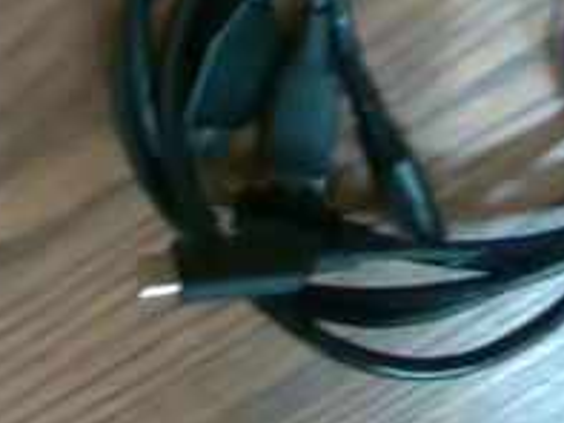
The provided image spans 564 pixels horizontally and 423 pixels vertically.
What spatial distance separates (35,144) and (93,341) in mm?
48

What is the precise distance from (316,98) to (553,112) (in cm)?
5.3

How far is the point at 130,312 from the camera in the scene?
0.227 meters

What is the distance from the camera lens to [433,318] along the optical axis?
0.707 ft

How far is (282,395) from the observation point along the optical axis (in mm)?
233

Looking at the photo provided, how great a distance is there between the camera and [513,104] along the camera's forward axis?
200 millimetres

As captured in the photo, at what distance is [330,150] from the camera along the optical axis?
0.199 metres

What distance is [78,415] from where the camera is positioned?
9.38 inches

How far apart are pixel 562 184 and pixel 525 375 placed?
52 mm

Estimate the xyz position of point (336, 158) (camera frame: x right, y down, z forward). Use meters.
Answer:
(0.012, -0.012, 0.207)

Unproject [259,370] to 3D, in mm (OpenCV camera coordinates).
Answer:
(-4, 38, 231)

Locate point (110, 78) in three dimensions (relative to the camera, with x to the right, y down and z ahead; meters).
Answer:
(-0.034, -0.028, 0.204)

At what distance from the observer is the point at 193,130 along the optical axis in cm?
20.0

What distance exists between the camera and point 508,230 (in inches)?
8.34

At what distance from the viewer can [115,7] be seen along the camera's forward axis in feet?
0.650

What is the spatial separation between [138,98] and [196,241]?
0.032 metres

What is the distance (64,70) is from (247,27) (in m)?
0.040

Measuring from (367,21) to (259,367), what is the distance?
8.7 centimetres
